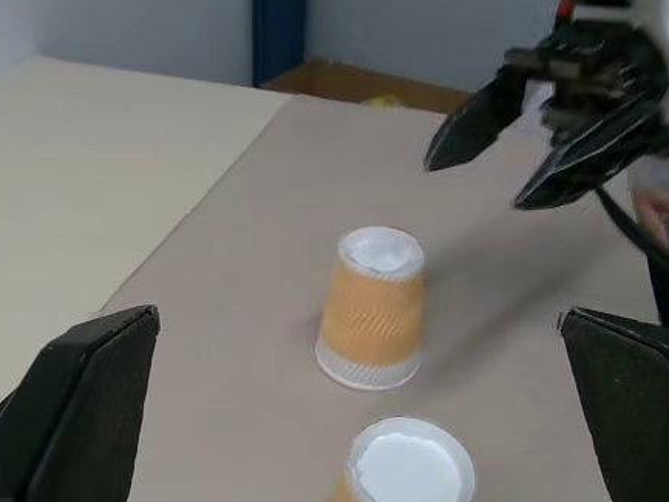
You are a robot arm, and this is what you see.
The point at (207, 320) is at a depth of 421 mm.
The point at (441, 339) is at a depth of 420 mm.
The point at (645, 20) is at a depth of 283 mm.
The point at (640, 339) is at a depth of 82 mm.
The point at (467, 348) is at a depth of 413 mm.
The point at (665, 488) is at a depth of 76 mm.
